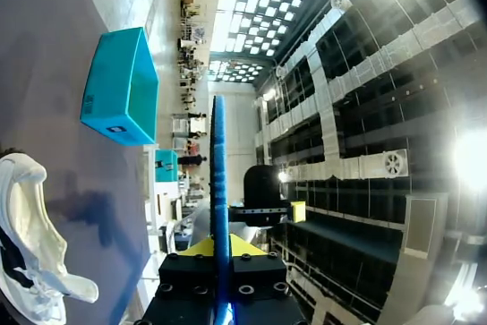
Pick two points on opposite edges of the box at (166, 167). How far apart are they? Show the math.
Physical size ~ 27.3 cm
Edge pixels: (165, 149), (167, 180)
Size in pixels = sqrt((167 - 165)**2 + (180 - 149)**2) = 31 px
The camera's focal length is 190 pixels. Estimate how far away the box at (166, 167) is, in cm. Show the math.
Distance from the camera = focal length * physical size / size in pixels = 190 * 27.3 / 31 = 167.3 cm
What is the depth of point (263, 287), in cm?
7.0
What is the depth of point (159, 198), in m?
1.60
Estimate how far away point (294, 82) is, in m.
6.33
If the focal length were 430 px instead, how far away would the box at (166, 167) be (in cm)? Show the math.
Distance from the camera = focal length * physical size / size in pixels = 430 * 27.3 / 31 = 378.7 cm
